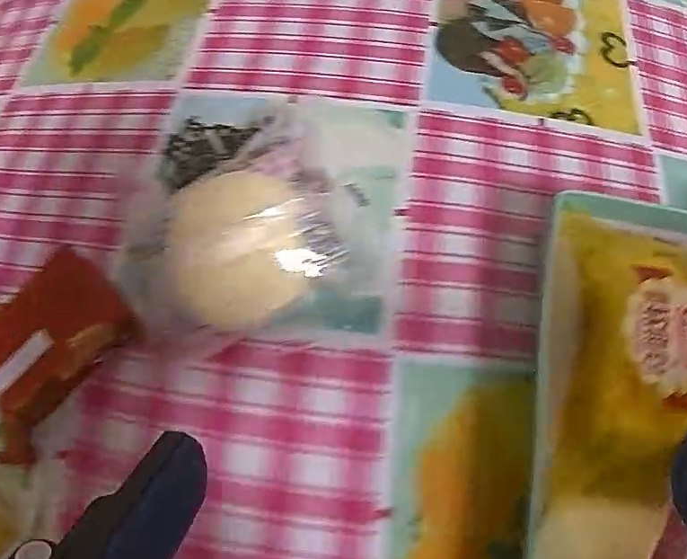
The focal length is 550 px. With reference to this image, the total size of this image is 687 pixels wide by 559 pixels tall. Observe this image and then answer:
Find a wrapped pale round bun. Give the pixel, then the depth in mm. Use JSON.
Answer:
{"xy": [240, 254], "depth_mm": 188}

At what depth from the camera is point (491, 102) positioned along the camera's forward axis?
262 mm

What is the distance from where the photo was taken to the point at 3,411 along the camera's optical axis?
0.178 meters

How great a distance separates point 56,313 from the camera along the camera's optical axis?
19.4 cm

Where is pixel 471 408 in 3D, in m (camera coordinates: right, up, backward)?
(0.047, -0.048, -0.198)

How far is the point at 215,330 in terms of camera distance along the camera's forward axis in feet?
0.660

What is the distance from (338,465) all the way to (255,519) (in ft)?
0.120

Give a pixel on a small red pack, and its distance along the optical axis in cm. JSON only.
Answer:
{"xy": [48, 337], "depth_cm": 19.0}

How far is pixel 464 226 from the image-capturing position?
23.1 cm

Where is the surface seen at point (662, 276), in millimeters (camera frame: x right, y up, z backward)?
(109, 1, -167)

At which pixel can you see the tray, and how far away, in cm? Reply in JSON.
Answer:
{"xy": [549, 291], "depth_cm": 18.5}

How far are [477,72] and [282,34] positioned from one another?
0.109 m

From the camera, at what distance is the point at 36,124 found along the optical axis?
270 mm

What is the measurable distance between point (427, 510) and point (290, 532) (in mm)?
49

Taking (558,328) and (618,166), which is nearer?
(558,328)

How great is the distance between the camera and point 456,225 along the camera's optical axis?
0.761 feet

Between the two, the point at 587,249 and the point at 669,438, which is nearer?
the point at 669,438

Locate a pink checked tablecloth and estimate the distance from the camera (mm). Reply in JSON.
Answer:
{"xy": [303, 21], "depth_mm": 286}

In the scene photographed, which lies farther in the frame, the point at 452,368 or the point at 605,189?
the point at 605,189

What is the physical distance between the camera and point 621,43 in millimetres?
277

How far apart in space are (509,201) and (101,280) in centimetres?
17.7
